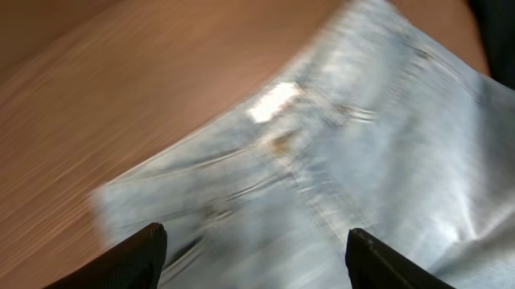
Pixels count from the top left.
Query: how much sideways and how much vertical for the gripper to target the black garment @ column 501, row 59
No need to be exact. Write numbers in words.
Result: Right: eleven inches, up: one inch
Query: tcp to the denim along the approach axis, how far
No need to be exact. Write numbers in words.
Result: Seven inches
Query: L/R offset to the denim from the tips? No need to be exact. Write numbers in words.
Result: Right: five inches
